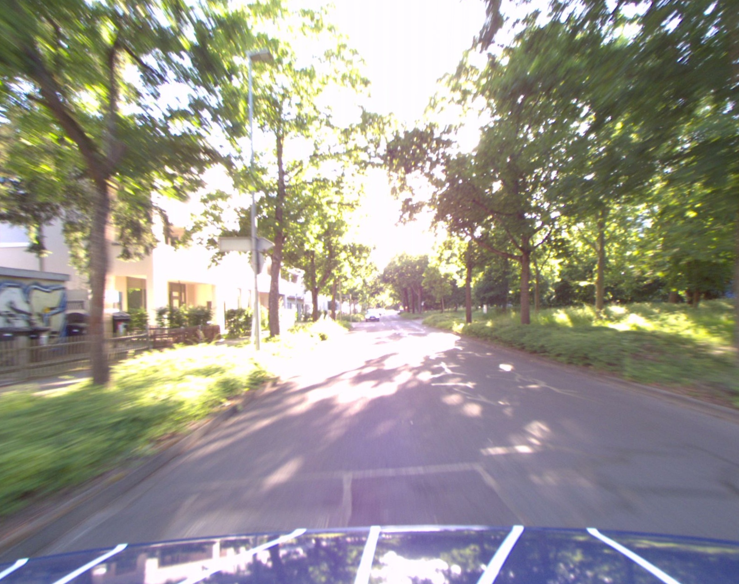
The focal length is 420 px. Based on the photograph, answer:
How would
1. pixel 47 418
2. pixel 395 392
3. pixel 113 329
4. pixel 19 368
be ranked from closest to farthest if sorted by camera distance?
pixel 47 418
pixel 395 392
pixel 19 368
pixel 113 329

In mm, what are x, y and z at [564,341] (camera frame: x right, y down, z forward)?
(5367, 1349, 11405)

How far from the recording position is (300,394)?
344 inches

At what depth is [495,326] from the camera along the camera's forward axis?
21456mm

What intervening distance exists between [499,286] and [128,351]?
33.6m

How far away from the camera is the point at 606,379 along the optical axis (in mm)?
8734

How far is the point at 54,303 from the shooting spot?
14.0 meters

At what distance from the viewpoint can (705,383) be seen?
726 cm

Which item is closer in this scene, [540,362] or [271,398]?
[271,398]

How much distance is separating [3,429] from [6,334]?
9.28m

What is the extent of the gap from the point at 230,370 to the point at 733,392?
863cm

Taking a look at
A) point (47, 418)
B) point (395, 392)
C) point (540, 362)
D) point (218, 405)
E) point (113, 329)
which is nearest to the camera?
point (47, 418)

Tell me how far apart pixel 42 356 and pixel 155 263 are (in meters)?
14.4

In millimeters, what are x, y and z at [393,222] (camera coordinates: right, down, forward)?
(1243, -3395, 20995)

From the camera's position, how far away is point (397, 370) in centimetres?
1122

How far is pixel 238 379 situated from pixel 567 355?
7827 mm

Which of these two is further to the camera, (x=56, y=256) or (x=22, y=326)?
(x=56, y=256)

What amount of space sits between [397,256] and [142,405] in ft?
198

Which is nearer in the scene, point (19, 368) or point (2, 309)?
point (19, 368)

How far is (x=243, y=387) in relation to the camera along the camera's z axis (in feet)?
26.0

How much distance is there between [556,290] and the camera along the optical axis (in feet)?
137

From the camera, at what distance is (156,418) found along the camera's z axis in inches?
205

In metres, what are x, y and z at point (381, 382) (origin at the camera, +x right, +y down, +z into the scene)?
(0.31, 2.12, 9.79)
